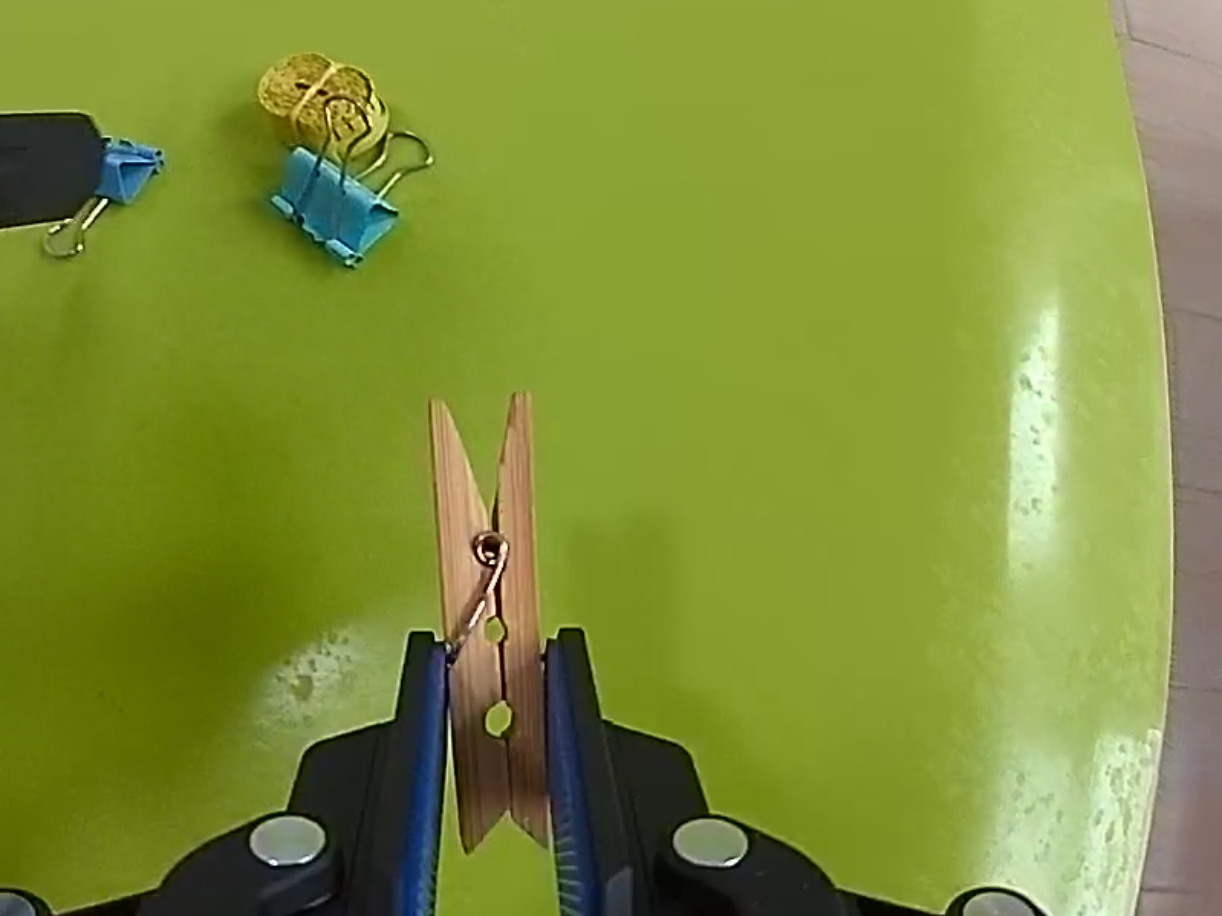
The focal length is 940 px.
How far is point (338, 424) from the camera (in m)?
0.184
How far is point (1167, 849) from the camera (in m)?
0.439
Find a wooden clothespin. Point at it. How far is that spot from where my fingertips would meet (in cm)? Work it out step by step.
Where the fingertips would meet: at (494, 691), depth ~ 12.9 cm
Wooden clothespin: at (482, 548), depth ~ 12.2 cm
Ahead = object depth - fingertip depth = 12.2 - 12.9 = -0.7 cm
Right of the fingertips ~ -0.2 cm
Down from the fingertips ~ -2.1 cm
Total distance = sqrt(ahead**2 + right**2 + down**2) = sqrt((-0.7)**2 + (-0.2)**2 + (-2.1)**2) = 2.2 cm
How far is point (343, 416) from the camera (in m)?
0.184
